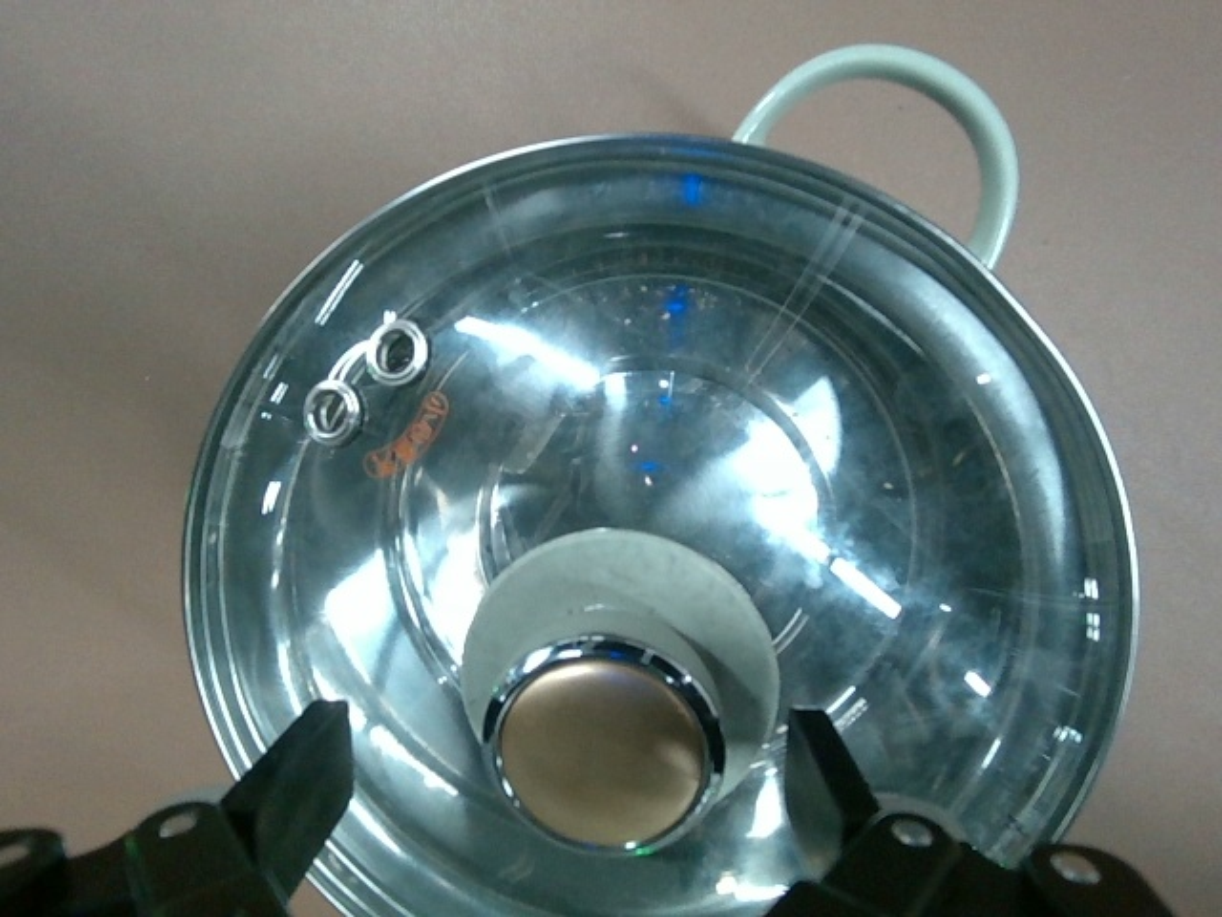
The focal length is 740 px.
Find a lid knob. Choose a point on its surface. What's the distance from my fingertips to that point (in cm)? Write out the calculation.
Where the fingertips would meet: pixel (570, 746), depth: about 16.4 cm
Lid knob: pixel (602, 742), depth: about 12.9 cm
Forward = object depth - fingertip depth = 12.9 - 16.4 = -3.5 cm
Right of the fingertips: about 0.8 cm
Down from the fingertips: about -1.4 cm
Total distance = sqrt(forward^2 + right^2 + down^2) = sqrt((-3.5)^2 + 0.8^2 + (-1.4)^2) = 3.9 cm
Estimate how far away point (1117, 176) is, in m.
0.28
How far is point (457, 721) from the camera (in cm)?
20.8
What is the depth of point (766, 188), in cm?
16.4
